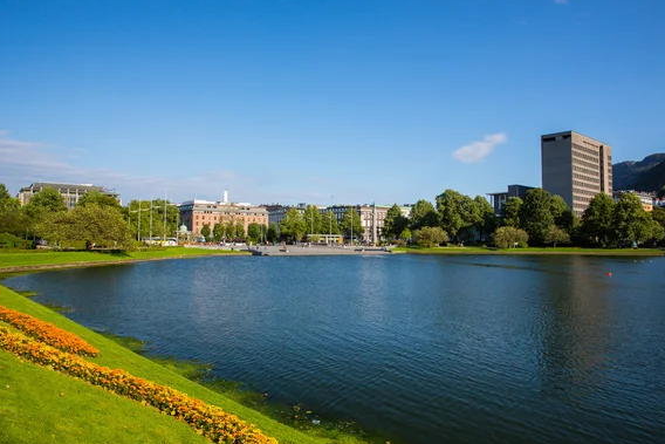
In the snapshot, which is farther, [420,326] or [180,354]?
[420,326]

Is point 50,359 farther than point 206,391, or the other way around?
point 206,391

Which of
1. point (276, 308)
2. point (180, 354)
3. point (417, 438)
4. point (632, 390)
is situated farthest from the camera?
point (276, 308)

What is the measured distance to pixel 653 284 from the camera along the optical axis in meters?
57.7

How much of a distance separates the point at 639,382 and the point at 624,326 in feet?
44.5

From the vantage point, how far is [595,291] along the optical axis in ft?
166

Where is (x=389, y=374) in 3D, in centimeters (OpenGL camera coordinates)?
(266, -715, -2105)

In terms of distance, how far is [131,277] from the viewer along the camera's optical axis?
5844cm

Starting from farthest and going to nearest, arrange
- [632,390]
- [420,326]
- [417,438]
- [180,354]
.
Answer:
1. [420,326]
2. [180,354]
3. [632,390]
4. [417,438]

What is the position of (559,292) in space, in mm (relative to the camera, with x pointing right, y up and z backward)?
(24831, -7709, -49166)

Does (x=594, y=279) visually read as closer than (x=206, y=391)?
No

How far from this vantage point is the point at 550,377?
21.0 meters

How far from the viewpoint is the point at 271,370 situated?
2118cm

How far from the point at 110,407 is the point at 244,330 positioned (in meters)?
18.7

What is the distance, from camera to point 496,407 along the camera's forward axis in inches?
689

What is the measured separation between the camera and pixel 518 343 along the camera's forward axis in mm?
26930

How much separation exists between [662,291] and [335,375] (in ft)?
157

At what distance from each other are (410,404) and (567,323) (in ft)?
67.7

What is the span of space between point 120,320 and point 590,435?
1121 inches

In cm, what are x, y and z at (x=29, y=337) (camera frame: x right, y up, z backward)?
(-1029, -394, -1525)

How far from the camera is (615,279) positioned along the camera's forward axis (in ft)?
208

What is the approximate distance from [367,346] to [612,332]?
17.4m

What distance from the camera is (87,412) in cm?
957
